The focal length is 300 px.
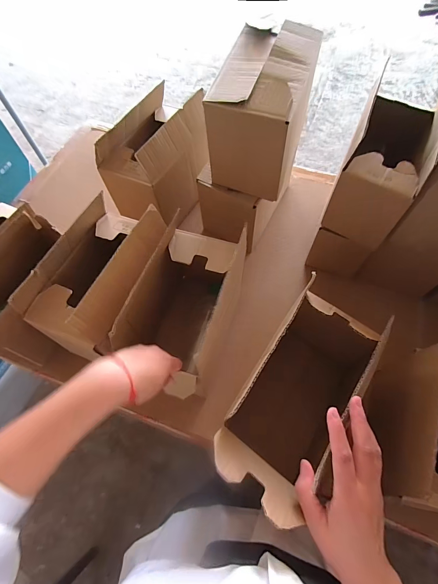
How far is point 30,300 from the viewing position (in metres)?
0.453

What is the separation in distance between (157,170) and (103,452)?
1106 mm

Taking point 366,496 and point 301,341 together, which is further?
point 301,341

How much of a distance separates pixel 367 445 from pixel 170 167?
0.554m

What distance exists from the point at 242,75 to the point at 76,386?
484 mm

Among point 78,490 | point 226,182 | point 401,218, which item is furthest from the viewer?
point 78,490

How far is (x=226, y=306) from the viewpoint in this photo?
1.895ft

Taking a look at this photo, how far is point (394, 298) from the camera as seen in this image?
0.598m

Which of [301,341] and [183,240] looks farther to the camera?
[301,341]

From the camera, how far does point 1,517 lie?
0.248 m

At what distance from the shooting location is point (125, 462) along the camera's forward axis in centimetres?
119.5

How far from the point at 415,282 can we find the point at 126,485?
4.066 feet

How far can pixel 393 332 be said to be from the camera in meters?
0.613

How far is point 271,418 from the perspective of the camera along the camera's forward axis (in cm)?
54.9

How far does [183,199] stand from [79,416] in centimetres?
52.3

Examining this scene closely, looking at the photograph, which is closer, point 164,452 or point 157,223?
point 157,223

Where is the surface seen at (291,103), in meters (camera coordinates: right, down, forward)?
(0.099, -0.259, 0.414)

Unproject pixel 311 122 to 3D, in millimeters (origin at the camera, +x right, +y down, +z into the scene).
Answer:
(693, -1267, 2249)

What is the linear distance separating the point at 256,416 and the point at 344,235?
0.367 m

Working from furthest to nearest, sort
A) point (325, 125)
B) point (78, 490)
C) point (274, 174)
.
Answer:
point (325, 125)
point (78, 490)
point (274, 174)

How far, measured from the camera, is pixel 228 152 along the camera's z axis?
0.501 meters

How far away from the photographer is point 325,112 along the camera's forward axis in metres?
2.286

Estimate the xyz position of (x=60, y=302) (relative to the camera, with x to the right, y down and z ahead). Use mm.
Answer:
(-236, 16, 449)
